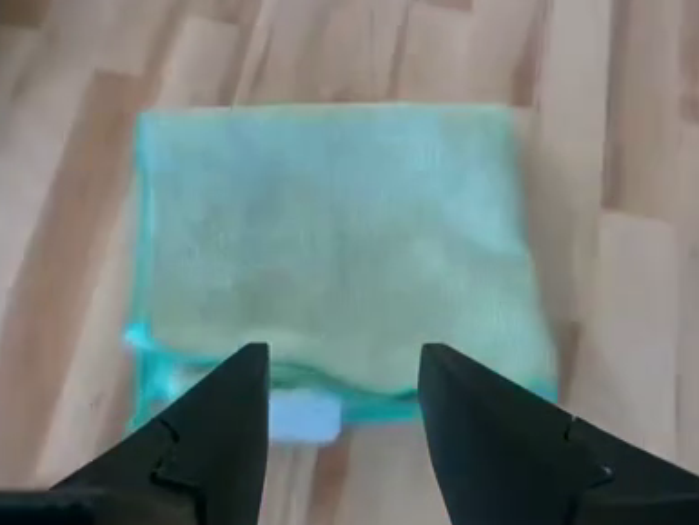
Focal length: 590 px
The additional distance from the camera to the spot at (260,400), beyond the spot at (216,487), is 25 millimeters.
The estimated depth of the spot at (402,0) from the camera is 384 millimeters.
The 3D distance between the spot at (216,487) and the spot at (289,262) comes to 261 millimeters.
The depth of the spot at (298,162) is 340 millimeters.
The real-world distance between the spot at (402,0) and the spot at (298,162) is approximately 135 millimeters.
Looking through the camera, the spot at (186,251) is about 317 millimeters away.
